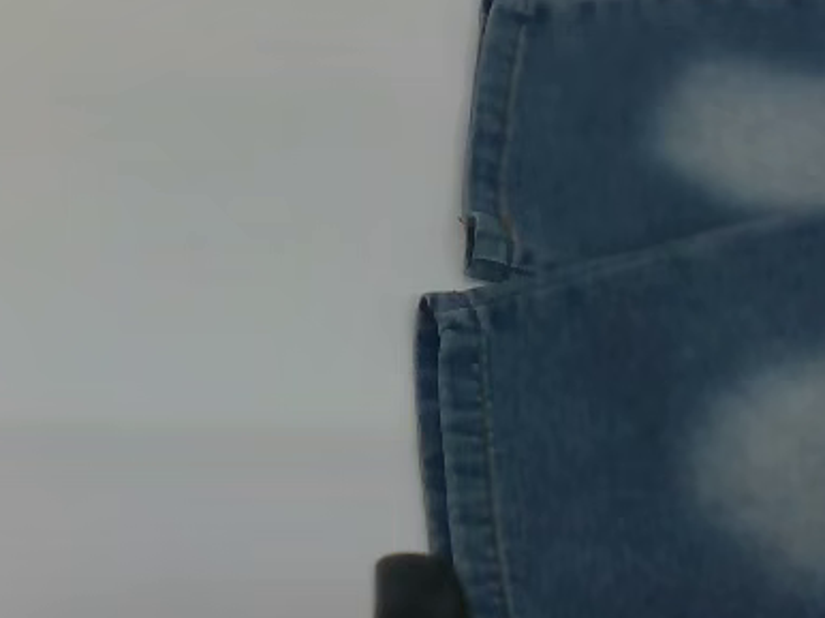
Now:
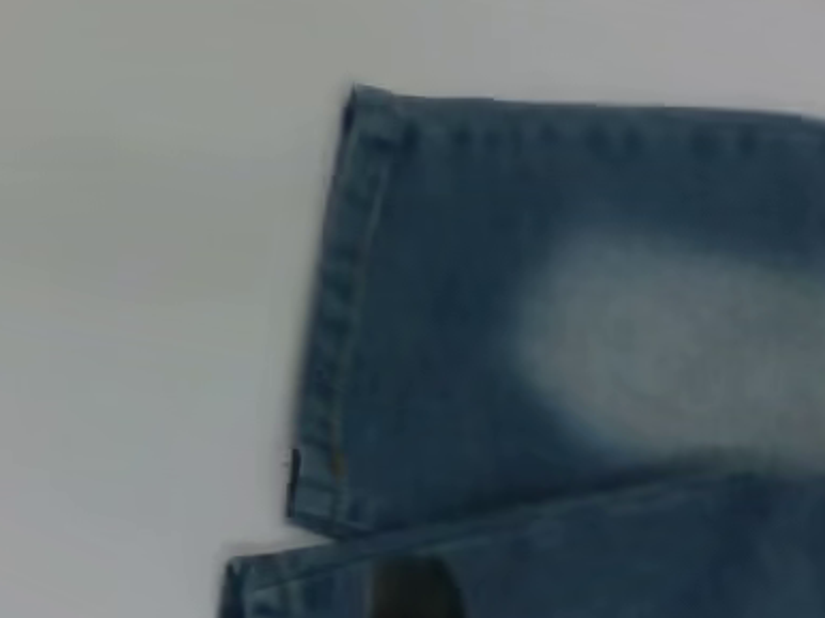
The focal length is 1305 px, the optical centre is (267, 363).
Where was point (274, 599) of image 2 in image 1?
[465, 318]
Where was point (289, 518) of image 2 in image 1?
[468, 270]
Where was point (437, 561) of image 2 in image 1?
[606, 283]
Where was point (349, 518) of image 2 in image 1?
[522, 264]
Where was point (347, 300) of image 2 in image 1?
[502, 121]
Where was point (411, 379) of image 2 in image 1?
[565, 169]
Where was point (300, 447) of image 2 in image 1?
[474, 214]
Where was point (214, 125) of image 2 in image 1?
[376, 20]
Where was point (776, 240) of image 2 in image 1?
out of view
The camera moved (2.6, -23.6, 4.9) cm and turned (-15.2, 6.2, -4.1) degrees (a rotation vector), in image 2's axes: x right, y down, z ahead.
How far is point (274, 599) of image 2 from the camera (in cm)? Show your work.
Match in image 1: (465, 318)
Lens distortion: small
With the camera's turn undone = (465, 318) rotated by (15.2, -6.2, 4.1) degrees = (343, -28)
Shift in y = -28 - 599 = -627 px
Pixels from centre = -28 - 363 = -391 px
Depth = (focal length * move down - pixels from centre * move ahead) / shift = (1305 * (-23.6) - (-391) * 4.9) / (-627) = (-30798 - (-1915.9)) / (-627) = -28882.1 / (-627) = 46.1 cm
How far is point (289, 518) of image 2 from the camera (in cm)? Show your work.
Match in image 1: (468, 270)
Lens distortion: small
With the camera's turn undone = (468, 270) rotated by (15.2, -6.2, 4.1) degrees = (351, -80)
Shift in y = -80 - 518 = -598 px
Pixels from centre = -80 - 363 = -443 px
Depth = (focal length * move down - pixels from centre * move ahead) / shift = (1305 * (-23.6) - (-443) * 4.9) / (-598) = (-30798 - (-2170.7)) / (-598) = -28627.3 / (-598) = 47.9 cm
